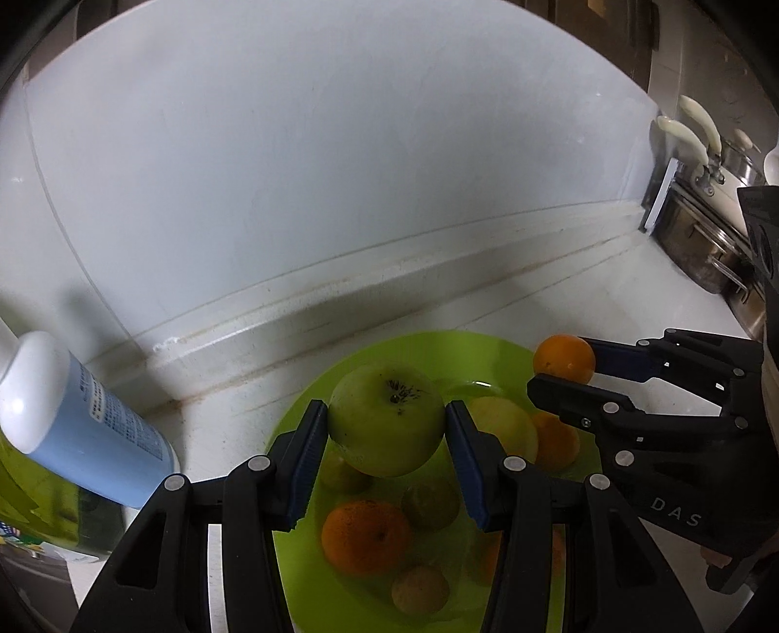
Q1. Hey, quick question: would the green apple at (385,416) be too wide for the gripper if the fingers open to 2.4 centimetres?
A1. yes

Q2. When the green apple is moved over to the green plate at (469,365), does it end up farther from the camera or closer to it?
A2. farther

